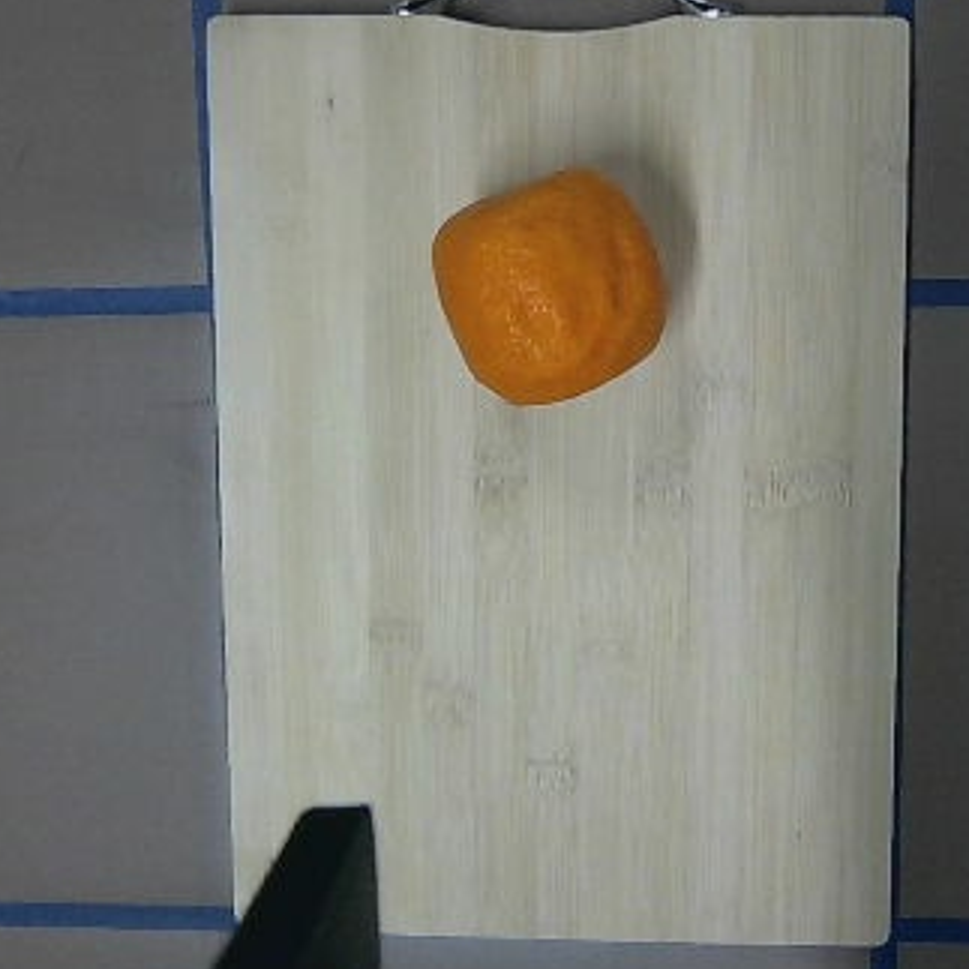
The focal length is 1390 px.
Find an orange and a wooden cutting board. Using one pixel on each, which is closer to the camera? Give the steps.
Orange: at (547, 277), depth ≈ 42.1 cm
Wooden cutting board: at (583, 637), depth ≈ 49.5 cm
Compare the depths: 42.1 < 49.5
Closer: orange
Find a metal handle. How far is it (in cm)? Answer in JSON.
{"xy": [436, 1], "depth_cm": 47.8}
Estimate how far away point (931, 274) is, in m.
0.482
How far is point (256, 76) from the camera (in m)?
0.478
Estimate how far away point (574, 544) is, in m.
0.492
